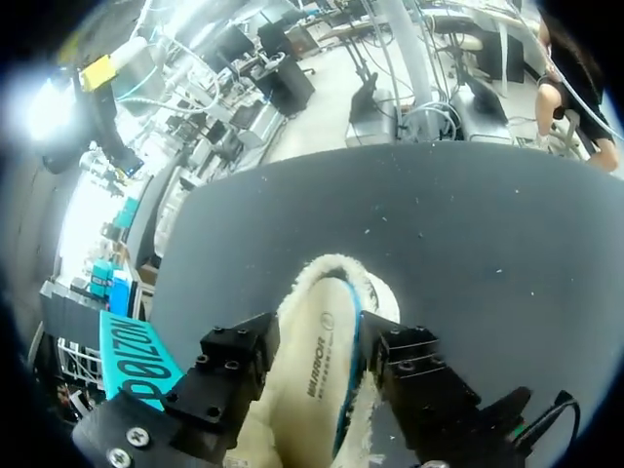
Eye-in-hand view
Query: Depth of pixel (x=256, y=286) from the viewer?
Result: Pixel (x=256, y=286) sits about 22.4 centimetres away.
Query: Tell me by how much pixel (x=366, y=78) is farther from the camera than the pale insole near (x=322, y=374).
Result: That's about 77.7 centimetres.
Query: Order pixel (x=362, y=281) and pixel (x=238, y=166) by distance to the camera: which is closest?
Result: The nearer one is pixel (x=362, y=281).
